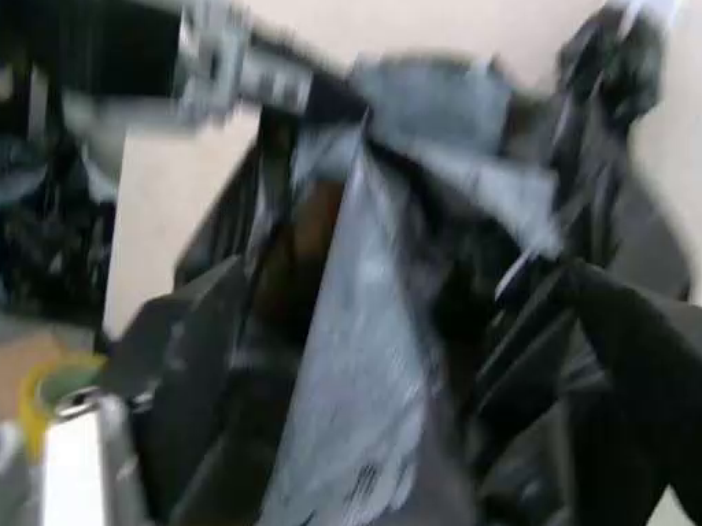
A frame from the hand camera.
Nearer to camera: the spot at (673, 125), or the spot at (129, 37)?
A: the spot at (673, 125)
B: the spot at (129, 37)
B: the spot at (129, 37)
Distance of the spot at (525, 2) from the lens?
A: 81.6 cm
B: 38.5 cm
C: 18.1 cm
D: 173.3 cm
B: 38.5 cm
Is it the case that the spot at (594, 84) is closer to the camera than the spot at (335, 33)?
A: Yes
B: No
A: Yes
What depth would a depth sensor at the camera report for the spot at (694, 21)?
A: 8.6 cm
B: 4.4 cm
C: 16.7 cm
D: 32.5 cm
D: 32.5 cm
